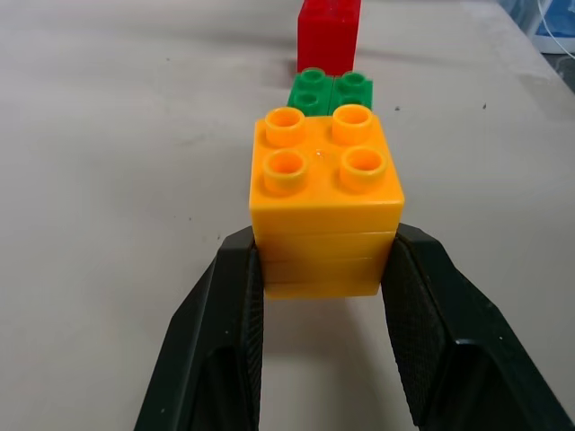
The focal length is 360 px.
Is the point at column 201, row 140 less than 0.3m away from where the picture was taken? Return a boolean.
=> true
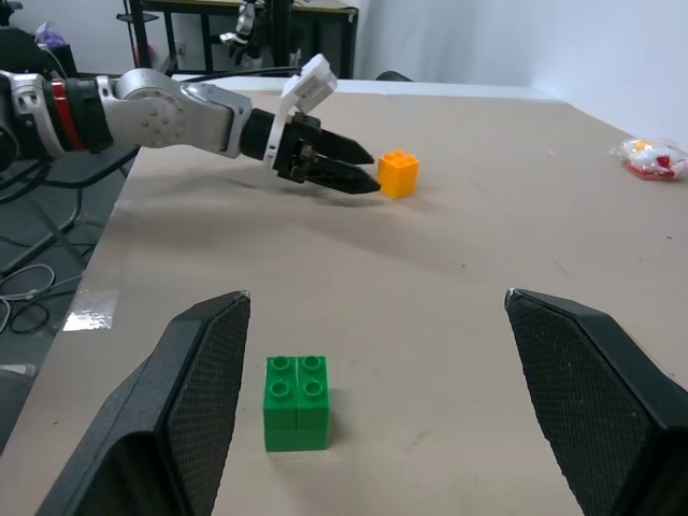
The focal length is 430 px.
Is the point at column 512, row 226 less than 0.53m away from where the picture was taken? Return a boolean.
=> true
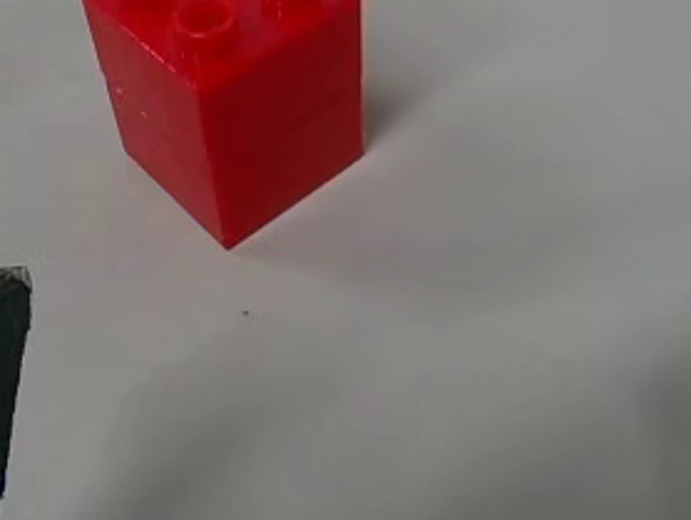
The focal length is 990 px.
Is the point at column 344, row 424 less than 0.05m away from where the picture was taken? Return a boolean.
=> false
